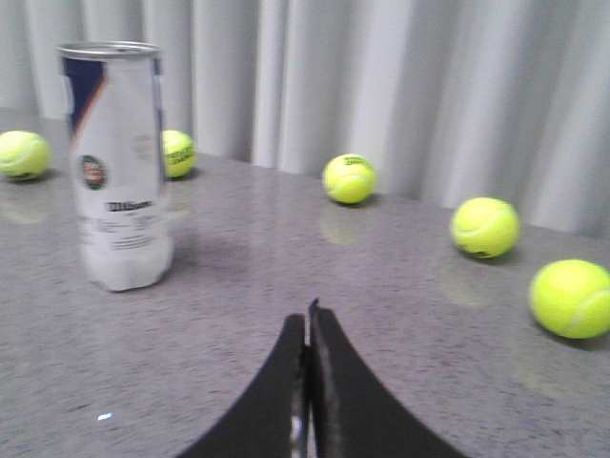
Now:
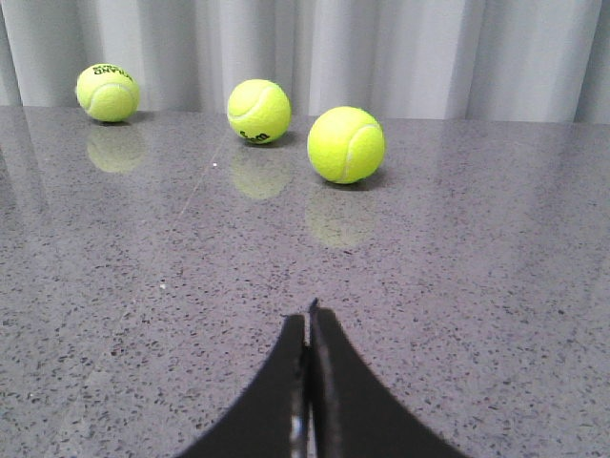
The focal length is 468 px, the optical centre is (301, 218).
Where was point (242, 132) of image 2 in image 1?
[464, 245]
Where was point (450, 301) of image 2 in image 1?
out of view
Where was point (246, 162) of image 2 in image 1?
[464, 281]
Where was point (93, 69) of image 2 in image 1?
[342, 159]
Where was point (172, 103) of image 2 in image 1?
[397, 188]
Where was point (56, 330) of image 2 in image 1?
hidden
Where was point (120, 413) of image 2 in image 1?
out of view
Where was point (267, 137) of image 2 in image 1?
[488, 255]
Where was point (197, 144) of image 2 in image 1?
[418, 246]
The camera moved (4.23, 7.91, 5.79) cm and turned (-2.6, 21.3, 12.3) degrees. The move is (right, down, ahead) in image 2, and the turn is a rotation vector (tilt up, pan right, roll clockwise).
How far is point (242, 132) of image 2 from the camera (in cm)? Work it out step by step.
Match in image 1: (464, 245)
Lens distortion: small
Without the rotation = (464, 245) rotated by (2.6, -21.3, -12.3) degrees = (285, 208)
Disparity in y = 208 - 132 = 76 px
Pixels from centre = 208 - 218 = -10 px
Depth = (focal length × move down - pixels from centre × move ahead) / disparity = (468 × 7.91 - (-10) × 5.79) / 76 = (3701.88 - (-57.9)) / 76 = 3759.78 / 76 = 49.5 cm
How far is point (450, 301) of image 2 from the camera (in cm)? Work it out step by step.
Match in image 1: out of view, so can't triangulate
Estimated depth ≈ 26.9 cm
